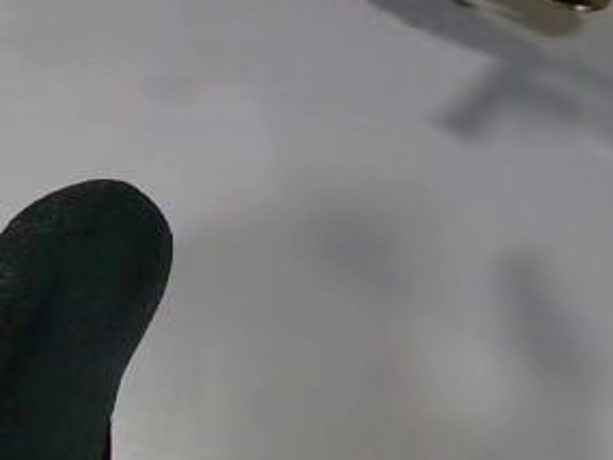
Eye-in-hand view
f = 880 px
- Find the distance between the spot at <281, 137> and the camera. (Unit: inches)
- 8.9 in
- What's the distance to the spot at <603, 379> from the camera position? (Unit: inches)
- 7.5 in
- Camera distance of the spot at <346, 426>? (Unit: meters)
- 0.178 m
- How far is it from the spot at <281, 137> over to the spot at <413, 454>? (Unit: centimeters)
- 8.8 cm
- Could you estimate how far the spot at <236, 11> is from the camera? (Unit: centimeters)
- 25.7 cm
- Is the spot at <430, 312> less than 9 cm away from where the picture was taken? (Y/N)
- N
